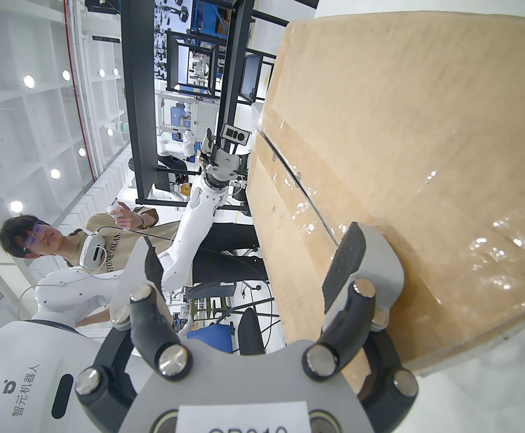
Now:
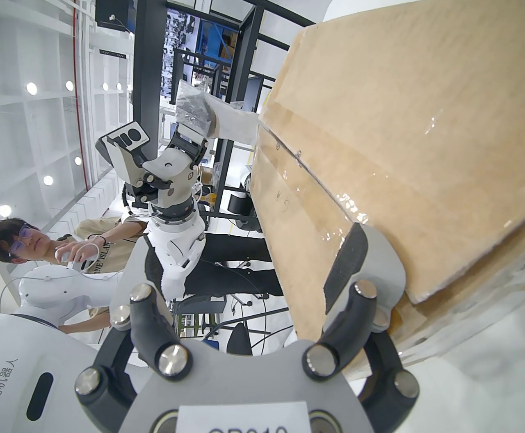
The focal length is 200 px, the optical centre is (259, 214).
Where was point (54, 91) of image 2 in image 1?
[52, 82]
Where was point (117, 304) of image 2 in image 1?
on the gripper
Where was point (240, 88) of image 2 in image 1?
[237, 75]
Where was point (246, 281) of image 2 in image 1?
[251, 269]
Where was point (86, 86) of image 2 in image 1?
[83, 74]
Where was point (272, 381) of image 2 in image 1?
on the gripper
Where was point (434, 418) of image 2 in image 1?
[424, 420]
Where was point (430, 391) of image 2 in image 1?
[422, 395]
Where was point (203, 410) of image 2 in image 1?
on the gripper
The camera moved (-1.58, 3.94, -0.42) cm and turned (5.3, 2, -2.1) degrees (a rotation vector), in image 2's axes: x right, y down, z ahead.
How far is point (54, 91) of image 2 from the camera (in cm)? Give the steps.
In image 1: (52, 82)
Lens distortion: too large to triangulate
Depth: about 328.8 cm
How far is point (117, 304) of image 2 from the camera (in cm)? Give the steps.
In image 1: it moves with the camera, so can't triangulate
Depth: about 7.5 cm
